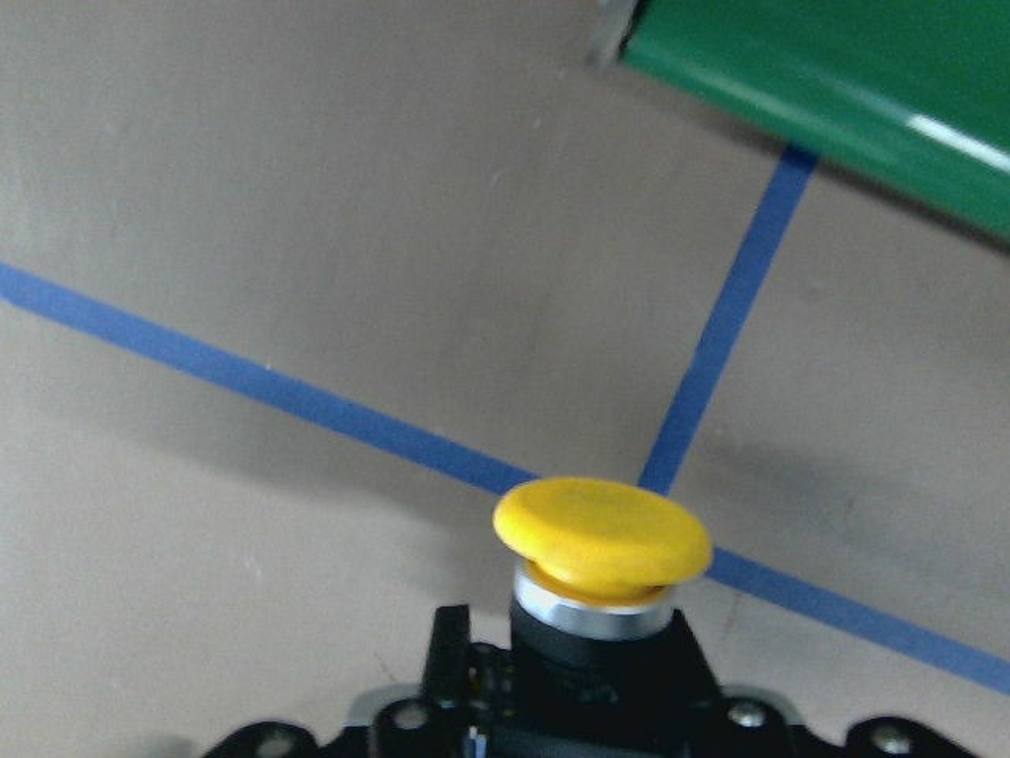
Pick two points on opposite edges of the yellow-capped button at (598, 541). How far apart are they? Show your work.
Actual span ~ 4.0 cm
Opposite edges: (504, 541), (709, 541)
Apparent span = 709 - 504 = 205 px
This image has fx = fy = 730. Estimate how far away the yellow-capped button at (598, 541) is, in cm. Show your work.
Distance = focal length * actual span / apparent span = 730 * 4.0 / 205 = 14.2 cm
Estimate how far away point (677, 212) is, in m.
0.203
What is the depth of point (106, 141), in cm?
19.9
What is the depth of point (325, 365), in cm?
20.9
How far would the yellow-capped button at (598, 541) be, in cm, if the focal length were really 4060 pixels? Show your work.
Distance = focal length * actual span / apparent span = 4060 * 4.0 / 205 = 79.2 cm
